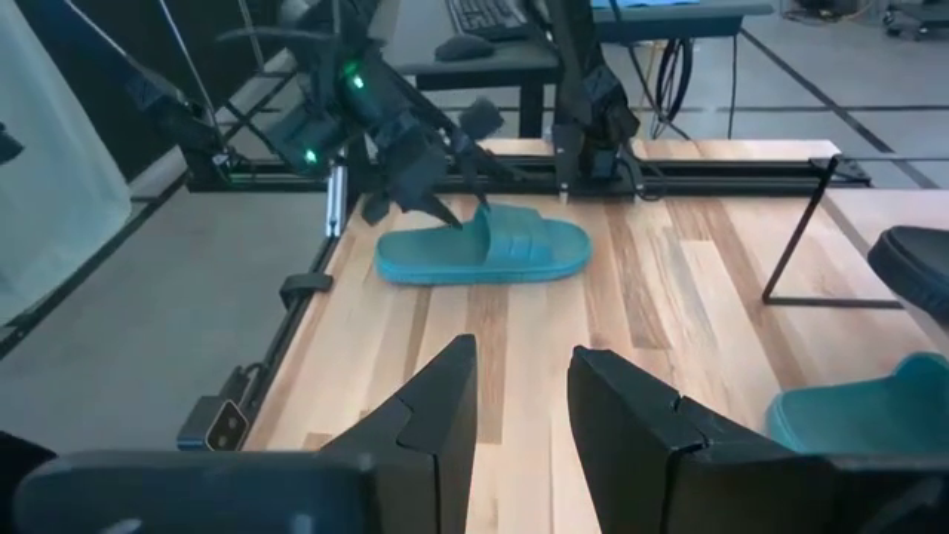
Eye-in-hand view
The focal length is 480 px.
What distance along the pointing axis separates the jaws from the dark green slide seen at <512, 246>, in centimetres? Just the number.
42.7
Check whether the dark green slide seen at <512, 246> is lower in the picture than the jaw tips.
No.
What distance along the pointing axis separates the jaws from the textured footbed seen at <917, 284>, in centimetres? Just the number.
18.6
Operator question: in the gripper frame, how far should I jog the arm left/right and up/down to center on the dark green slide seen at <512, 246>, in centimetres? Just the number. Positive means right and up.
3.0, -11.2
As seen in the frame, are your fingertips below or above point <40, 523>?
Above.
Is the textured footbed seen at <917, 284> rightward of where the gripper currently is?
Yes.
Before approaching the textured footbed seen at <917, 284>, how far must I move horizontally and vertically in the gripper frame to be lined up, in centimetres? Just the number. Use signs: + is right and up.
27.1, -5.9
